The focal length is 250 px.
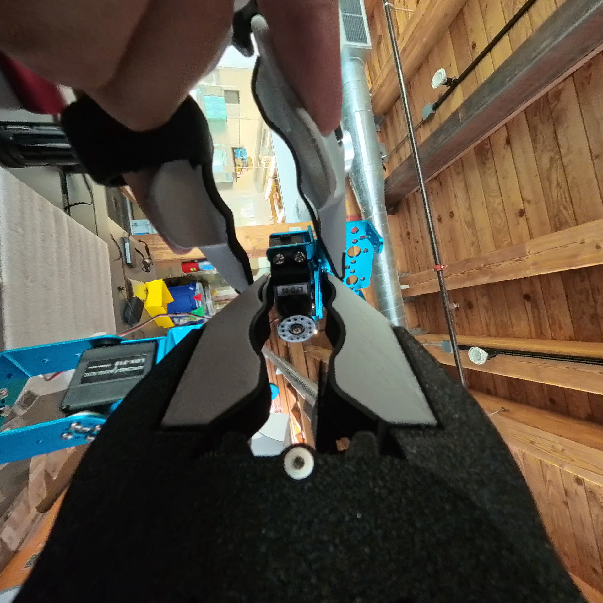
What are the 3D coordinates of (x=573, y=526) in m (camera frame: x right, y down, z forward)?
(1.961, 1.621, 1.825)

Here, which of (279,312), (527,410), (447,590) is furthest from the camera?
(527,410)

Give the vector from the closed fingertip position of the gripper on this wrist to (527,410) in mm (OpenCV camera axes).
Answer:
(1698, 836, 1750)

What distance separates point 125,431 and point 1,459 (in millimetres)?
120

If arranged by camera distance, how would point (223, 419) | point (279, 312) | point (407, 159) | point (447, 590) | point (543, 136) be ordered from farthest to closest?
point (407, 159) > point (543, 136) > point (279, 312) > point (223, 419) > point (447, 590)

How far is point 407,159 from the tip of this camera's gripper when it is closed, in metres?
2.74

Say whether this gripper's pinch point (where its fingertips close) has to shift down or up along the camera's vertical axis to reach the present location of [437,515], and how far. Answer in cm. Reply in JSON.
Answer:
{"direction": "down", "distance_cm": 5.3}

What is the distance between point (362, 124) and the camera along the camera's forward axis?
2.58 m

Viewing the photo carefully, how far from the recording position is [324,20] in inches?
2.93

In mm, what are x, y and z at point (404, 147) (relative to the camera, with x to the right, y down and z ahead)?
(1169, -1757, 2885)

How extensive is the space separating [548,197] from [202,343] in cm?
243.8

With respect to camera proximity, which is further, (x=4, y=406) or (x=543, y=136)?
(x=543, y=136)

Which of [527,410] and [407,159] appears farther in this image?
[407,159]

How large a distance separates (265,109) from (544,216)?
7.843 ft

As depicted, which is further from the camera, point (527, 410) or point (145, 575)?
point (527, 410)

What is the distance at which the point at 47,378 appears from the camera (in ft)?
1.18

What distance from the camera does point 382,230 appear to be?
259.3 centimetres

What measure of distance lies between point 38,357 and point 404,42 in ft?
10.98

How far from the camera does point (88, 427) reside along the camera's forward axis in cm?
12.6

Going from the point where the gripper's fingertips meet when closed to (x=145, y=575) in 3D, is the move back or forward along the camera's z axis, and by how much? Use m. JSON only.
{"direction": "back", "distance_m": 0.114}

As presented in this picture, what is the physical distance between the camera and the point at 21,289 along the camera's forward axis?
0.34 m

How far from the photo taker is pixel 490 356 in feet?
5.90

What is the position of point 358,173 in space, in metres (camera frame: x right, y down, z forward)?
(0.594, -1.337, 2.637)

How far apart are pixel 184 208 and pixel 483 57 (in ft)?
9.73

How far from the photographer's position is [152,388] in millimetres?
71

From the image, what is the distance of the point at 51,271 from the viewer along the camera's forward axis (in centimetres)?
40.2

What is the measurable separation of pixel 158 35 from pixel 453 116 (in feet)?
8.16
